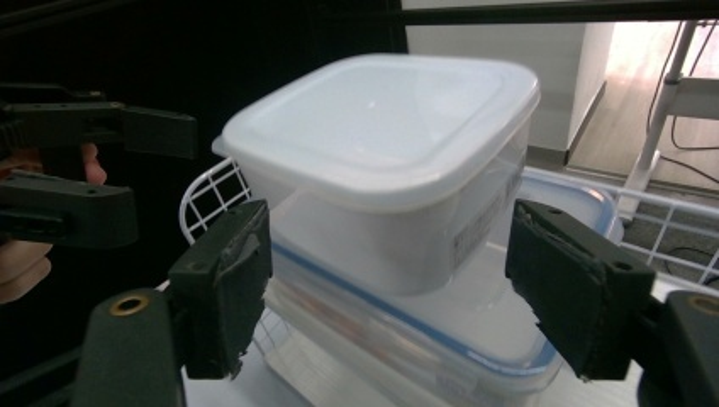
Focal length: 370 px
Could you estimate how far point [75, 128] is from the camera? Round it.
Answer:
Estimated at 0.2 metres.
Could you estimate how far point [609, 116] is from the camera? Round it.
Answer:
Estimated at 1.8 metres.
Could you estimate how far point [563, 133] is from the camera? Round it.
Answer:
Estimated at 1.6 metres.
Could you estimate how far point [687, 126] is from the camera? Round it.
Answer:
Estimated at 1.7 metres.
